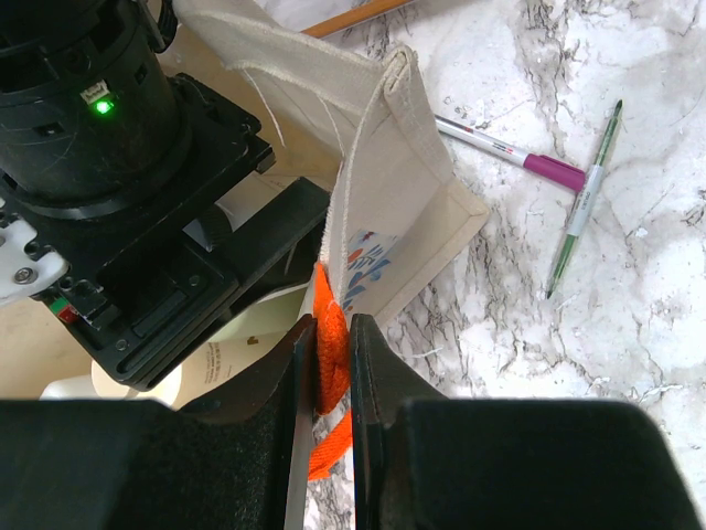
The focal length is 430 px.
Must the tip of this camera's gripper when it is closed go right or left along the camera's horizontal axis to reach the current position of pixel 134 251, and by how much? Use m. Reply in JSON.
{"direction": "left", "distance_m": 0.065}

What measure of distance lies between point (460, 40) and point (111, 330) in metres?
0.322

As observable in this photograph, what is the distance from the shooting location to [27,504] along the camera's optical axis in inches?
1.15

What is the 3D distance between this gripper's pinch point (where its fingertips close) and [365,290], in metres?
0.196

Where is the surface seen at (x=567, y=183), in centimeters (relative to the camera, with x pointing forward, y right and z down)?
(29.4, 14.4, -5.9)

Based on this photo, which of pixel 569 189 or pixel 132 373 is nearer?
pixel 132 373

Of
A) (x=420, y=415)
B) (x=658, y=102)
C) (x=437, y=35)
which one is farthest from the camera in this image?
(x=437, y=35)

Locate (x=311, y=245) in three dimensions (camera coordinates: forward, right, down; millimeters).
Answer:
(206, -22, -12)

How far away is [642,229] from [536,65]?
0.450 ft

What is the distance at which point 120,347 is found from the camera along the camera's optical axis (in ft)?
0.455

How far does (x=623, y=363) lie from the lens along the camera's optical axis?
283 mm

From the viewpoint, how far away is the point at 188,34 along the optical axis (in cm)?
19.4

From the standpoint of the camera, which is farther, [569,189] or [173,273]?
[569,189]

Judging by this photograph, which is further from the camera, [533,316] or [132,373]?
[533,316]

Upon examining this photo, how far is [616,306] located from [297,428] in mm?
272

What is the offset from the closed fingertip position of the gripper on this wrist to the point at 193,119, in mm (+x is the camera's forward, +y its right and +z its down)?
(12, -54, -75)

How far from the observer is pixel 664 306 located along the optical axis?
0.899 feet

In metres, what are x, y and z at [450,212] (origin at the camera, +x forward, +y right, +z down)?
(0.315, 0.068, -0.042)

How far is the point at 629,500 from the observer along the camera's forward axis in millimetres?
30

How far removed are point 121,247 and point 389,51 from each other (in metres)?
0.303

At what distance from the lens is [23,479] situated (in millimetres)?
30

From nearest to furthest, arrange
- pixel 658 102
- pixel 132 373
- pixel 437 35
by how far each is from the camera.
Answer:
pixel 132 373 < pixel 658 102 < pixel 437 35

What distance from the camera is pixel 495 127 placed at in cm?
32.2

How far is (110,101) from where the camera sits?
0.380 ft

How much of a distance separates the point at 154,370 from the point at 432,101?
29.0 cm

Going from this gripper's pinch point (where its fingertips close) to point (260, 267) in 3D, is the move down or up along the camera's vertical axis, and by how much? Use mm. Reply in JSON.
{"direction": "up", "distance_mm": 20}
